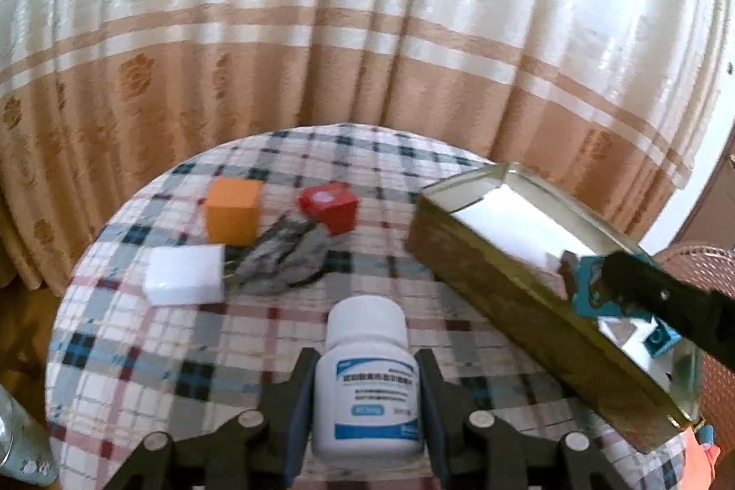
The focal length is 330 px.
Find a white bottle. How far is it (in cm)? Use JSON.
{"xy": [368, 422], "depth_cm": 8.2}
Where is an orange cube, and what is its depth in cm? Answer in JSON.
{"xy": [232, 207], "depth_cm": 21.1}
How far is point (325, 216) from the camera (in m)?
0.246
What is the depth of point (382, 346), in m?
0.098
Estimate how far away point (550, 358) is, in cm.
19.9
